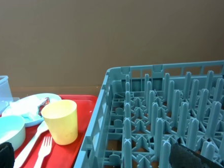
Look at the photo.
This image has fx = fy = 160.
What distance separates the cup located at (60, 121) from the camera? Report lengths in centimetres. It's 32.9cm away.
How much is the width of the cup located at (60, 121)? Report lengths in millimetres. I'd put it at 64mm.
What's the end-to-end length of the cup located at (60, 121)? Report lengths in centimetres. 10.0cm or so.
